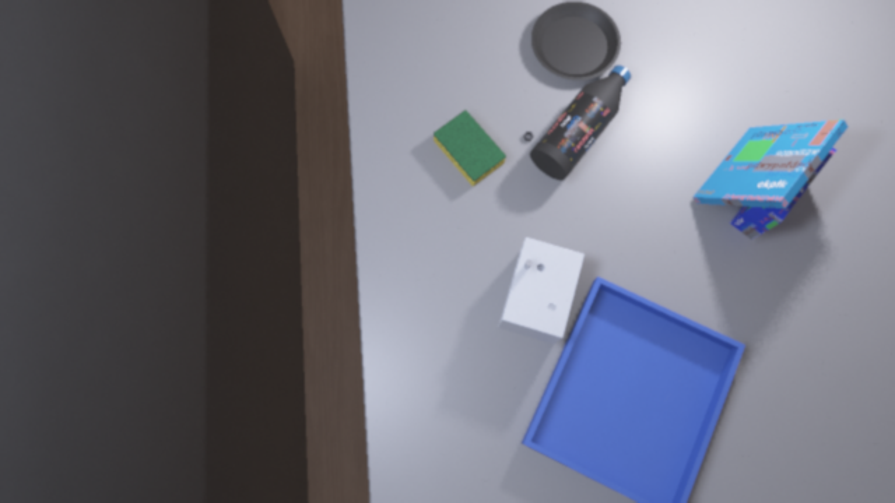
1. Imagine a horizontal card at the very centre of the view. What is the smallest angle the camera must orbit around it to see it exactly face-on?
15°.
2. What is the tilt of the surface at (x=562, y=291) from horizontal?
0°.
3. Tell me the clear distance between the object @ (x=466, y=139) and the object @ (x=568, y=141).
32 millimetres.
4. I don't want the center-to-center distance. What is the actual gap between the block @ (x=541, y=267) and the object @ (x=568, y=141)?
109 millimetres.
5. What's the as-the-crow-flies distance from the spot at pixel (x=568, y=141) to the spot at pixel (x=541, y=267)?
178 millimetres.
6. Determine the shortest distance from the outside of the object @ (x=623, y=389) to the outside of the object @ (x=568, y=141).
142 millimetres.
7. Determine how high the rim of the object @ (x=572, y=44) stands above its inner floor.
13 millimetres.
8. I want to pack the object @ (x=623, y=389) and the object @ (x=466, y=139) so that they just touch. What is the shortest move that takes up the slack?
207 millimetres.
